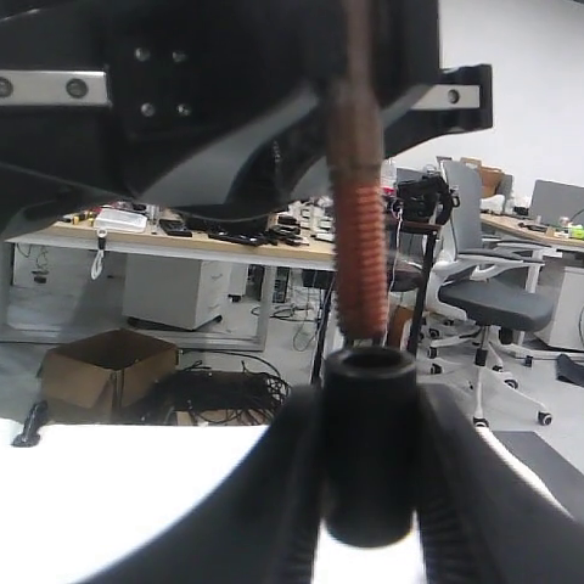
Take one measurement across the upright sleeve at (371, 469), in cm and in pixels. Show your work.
True span ≈ 3.5 cm
Edge pixels: (371, 347), (371, 546)
Apparent span = 546 - 347 = 199 px
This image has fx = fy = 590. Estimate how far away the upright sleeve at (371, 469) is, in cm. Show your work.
Depth = focal length * true span / apparent span = 590 * 3.5 / 199 = 10.4 cm
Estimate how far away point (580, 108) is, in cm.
496.7
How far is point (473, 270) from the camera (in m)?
2.831
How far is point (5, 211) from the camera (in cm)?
15.2
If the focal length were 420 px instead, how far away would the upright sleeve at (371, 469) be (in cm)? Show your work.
Depth = focal length * true span / apparent span = 420 * 3.5 / 199 = 7.4 cm
